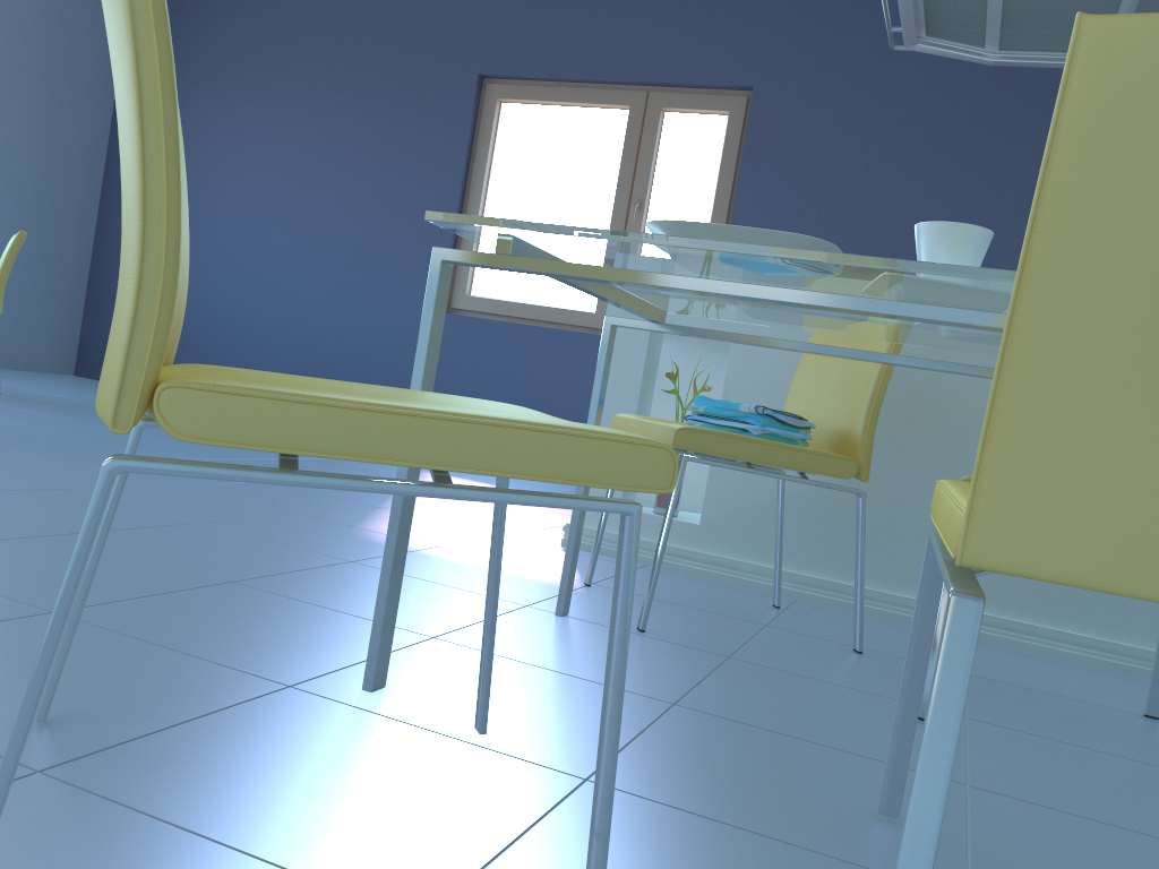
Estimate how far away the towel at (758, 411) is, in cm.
202.8
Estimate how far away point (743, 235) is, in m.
1.17
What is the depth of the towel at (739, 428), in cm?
202.7
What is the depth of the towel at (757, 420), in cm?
202.9
